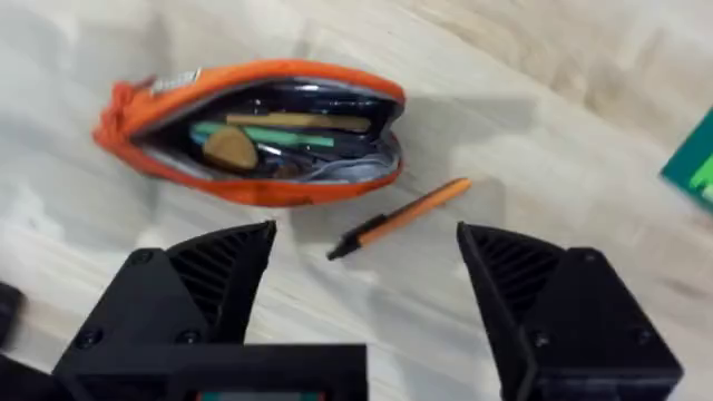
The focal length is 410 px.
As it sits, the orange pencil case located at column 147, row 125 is 10.4 cm tall.
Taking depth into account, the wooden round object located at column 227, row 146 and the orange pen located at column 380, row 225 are 14.6 cm apart.
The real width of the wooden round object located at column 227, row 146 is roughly 3.8 cm.
